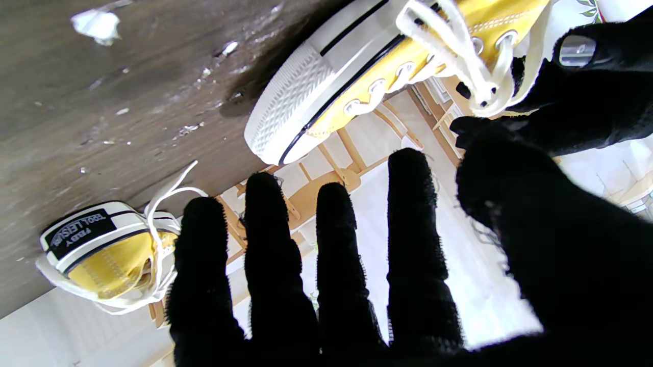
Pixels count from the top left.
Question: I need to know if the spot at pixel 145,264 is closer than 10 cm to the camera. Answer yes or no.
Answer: No

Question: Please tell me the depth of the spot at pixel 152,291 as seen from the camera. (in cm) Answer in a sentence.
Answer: The spot at pixel 152,291 is at a depth of 26.3 cm.

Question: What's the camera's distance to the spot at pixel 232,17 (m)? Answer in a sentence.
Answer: The distance between the lens and the spot at pixel 232,17 is 0.110 m.

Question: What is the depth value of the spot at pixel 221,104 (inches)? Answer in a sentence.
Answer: Measured from the camera, the spot at pixel 221,104 is 7.0 in away.

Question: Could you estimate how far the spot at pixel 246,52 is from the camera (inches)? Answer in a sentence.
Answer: The spot at pixel 246,52 sits 5.5 in from the camera.

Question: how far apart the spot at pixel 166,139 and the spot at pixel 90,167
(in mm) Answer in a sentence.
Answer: The distance of the spot at pixel 166,139 from the spot at pixel 90,167 is about 43 mm.

